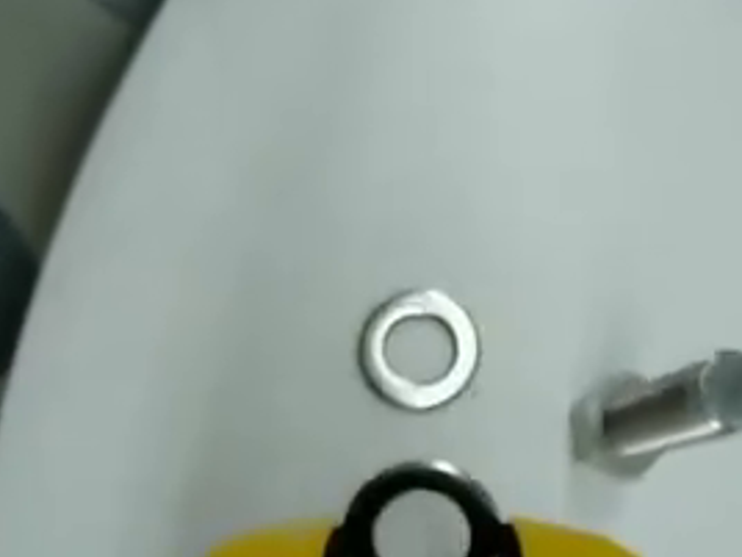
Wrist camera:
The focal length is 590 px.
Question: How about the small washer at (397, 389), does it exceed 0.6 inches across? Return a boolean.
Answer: True

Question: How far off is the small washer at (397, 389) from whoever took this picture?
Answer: 169 millimeters from the camera.

